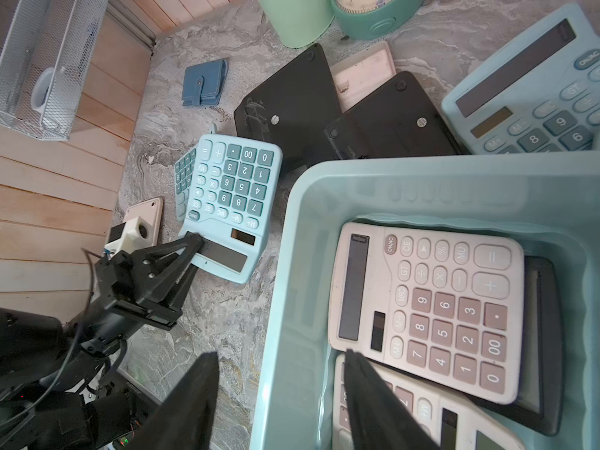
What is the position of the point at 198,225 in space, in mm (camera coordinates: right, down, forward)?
(-124, 1, 297)

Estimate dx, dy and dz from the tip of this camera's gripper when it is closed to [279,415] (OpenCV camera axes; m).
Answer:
(-0.010, 0.086, 0.098)

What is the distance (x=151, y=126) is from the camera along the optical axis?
0.566 m

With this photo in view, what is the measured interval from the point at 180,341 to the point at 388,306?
353 millimetres

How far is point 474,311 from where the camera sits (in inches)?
8.58

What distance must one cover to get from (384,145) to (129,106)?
0.688m

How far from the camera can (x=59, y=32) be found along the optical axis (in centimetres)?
45.7

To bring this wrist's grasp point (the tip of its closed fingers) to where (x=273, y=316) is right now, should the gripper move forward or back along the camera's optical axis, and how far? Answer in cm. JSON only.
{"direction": "forward", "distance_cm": 8.9}

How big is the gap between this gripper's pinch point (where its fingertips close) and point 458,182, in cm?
14.5

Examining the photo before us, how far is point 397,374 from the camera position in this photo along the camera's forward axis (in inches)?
9.28

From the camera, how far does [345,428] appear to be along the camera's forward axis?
25.6 cm

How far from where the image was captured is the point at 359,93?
31.2cm

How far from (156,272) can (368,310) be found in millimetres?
232

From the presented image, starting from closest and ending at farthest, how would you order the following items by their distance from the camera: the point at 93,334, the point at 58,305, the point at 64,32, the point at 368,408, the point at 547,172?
1. the point at 368,408
2. the point at 547,172
3. the point at 93,334
4. the point at 64,32
5. the point at 58,305

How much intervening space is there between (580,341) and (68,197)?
2.714ft

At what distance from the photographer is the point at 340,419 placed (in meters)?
0.261

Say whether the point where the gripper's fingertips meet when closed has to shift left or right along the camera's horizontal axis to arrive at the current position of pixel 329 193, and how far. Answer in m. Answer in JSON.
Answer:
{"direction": "right", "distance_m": 0.029}

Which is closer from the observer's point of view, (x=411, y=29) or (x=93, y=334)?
(x=93, y=334)

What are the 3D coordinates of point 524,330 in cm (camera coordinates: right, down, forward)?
(17.3, 7.6, 20.9)

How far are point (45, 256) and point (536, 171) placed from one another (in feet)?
2.600

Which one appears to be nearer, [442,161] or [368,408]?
[368,408]

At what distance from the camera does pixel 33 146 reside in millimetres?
485

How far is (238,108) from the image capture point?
1.287 ft

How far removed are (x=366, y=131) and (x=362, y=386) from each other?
24.7cm

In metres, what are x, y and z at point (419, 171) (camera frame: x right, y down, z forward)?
(0.074, -0.031, 0.162)

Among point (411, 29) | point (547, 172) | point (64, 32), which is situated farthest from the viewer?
point (64, 32)

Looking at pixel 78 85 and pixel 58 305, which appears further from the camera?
pixel 58 305
